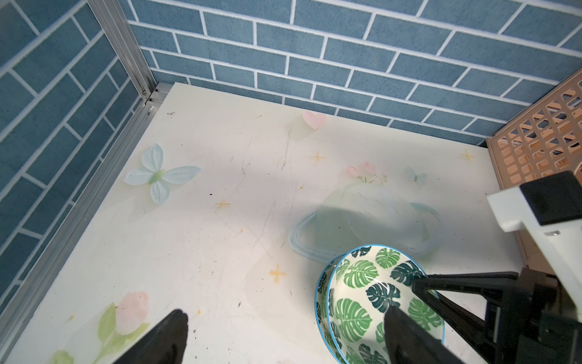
Centering the tool tip on the leaf-print bowl seen at (x=374, y=272) calls for a sideways translation of eleven centimetres right.
